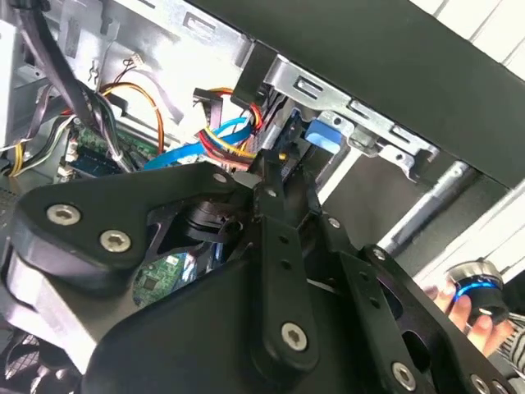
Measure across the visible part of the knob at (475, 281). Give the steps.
Physical size ≈ 6.3 cm
Opposite edges: (470, 261), (484, 315)
Apparent size = √((484 − 470)² + (315 − 261)²) = 56 px
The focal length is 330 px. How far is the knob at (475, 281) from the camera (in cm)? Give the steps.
Depth = focal length × physical size / apparent size = 330 × 6.3 / 56 = 37.1 cm
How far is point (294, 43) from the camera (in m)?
0.117
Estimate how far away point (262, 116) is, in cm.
21.4
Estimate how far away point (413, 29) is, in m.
0.112
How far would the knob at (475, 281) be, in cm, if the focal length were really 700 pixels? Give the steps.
Depth = focal length × physical size / apparent size = 700 × 6.3 / 56 = 78.8 cm
